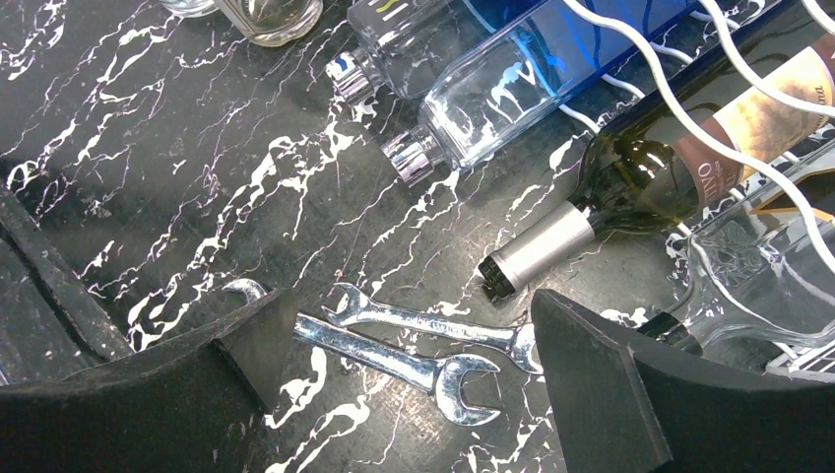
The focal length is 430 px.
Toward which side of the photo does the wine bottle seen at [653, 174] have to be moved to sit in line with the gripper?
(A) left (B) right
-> (A)
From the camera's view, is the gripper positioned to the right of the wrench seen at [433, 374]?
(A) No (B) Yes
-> (A)
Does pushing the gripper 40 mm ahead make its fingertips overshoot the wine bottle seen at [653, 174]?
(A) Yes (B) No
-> (B)
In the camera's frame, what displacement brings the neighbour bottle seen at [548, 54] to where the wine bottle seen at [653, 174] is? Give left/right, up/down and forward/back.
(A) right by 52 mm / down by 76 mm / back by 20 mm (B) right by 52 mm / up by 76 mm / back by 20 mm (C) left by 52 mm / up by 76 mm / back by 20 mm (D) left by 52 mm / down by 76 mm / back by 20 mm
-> (A)
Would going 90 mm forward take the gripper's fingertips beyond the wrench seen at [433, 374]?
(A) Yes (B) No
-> (A)
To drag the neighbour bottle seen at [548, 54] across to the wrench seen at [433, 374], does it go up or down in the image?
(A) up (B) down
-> (B)
